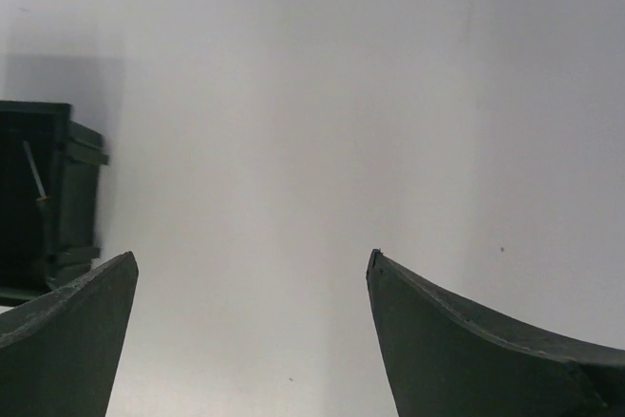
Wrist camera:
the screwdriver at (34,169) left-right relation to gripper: Left
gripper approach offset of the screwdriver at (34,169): 20.7 cm
